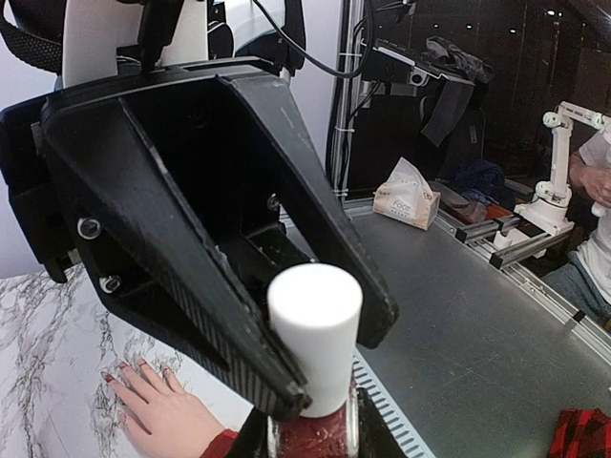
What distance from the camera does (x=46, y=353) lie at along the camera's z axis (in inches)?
13.36

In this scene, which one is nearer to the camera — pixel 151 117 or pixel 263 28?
pixel 151 117

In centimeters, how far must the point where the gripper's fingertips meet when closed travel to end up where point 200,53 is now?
13.0

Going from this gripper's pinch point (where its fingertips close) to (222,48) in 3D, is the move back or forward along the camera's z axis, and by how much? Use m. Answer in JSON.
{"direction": "forward", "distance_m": 0.094}

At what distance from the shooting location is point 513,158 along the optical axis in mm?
2201

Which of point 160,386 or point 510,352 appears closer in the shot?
point 160,386

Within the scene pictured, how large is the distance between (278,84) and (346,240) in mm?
54

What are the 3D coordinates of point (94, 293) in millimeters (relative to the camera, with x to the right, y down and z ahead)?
(-373, 100, 462)

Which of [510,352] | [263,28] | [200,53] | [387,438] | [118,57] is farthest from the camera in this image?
[510,352]

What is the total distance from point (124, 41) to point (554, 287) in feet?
2.457

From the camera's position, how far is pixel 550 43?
7.124 feet

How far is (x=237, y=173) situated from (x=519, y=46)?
3415mm

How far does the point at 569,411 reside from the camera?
0.286 m

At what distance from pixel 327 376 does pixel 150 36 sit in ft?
0.338

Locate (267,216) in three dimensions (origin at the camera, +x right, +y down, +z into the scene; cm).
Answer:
(-1.5, -0.7, 11.1)

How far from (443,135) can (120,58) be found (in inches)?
55.47

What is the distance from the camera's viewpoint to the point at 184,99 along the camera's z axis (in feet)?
0.263

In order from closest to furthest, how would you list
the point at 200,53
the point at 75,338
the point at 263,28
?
the point at 200,53, the point at 263,28, the point at 75,338

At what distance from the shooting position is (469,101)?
128.6cm

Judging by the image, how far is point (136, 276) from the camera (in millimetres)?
86

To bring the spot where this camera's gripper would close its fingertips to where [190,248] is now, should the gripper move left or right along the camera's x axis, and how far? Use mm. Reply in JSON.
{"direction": "left", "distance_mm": 22}

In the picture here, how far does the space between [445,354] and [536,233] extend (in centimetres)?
55.1

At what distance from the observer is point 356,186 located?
780 millimetres

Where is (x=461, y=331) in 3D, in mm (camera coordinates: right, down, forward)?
(231, 148, 445)

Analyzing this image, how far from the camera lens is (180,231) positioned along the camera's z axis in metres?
0.055

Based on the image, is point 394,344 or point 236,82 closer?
point 236,82

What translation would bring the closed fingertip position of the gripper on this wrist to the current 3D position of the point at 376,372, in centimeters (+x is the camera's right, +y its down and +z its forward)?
(8.2, 12.3, 28.9)
